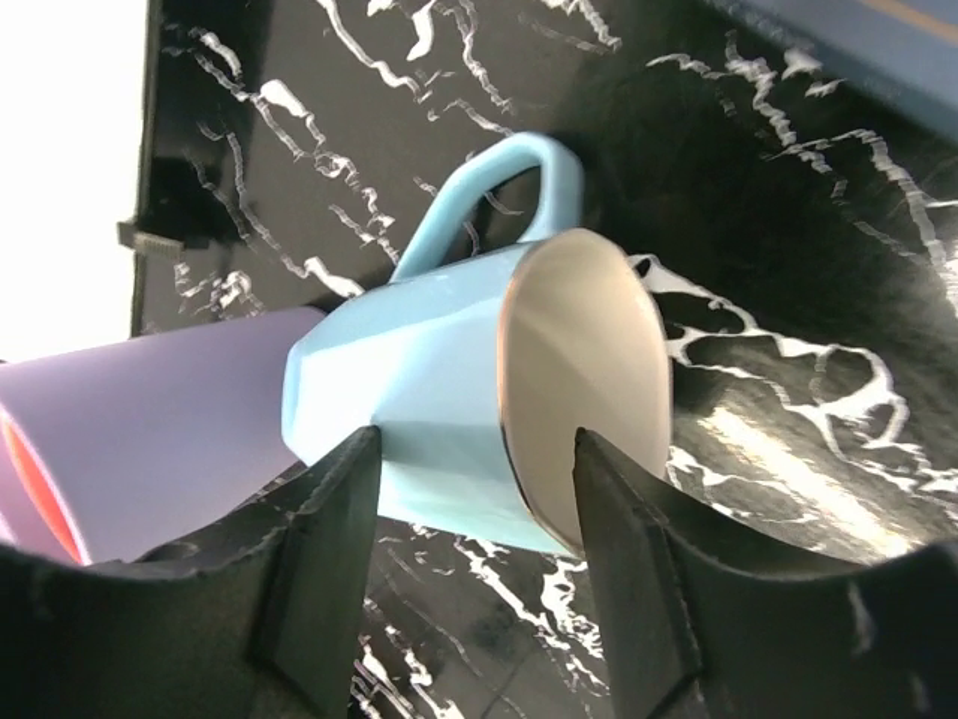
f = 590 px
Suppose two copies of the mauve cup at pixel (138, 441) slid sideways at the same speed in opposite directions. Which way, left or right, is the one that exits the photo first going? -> left
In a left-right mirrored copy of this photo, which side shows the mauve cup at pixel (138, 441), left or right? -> right
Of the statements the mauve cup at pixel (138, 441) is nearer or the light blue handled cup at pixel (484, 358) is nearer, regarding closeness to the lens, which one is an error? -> the mauve cup is nearer
